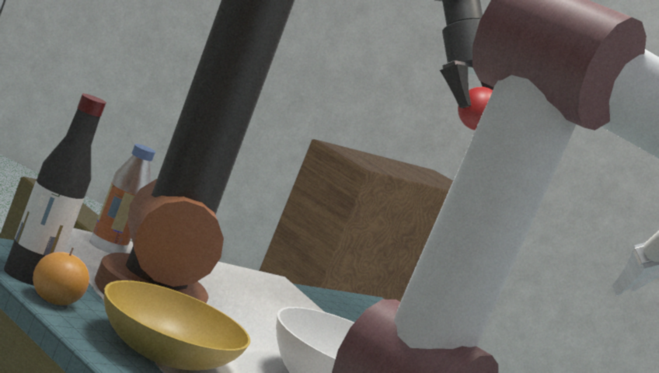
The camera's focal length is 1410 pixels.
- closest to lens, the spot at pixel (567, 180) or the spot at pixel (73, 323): the spot at pixel (73, 323)
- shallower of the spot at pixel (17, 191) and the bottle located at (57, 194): the bottle located at (57, 194)
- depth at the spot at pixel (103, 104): 164 centimetres
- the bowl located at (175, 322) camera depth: 167 centimetres
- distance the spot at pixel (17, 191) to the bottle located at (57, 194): 173 centimetres
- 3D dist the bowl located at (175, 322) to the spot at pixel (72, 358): 19 centimetres
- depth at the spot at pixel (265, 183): 499 centimetres
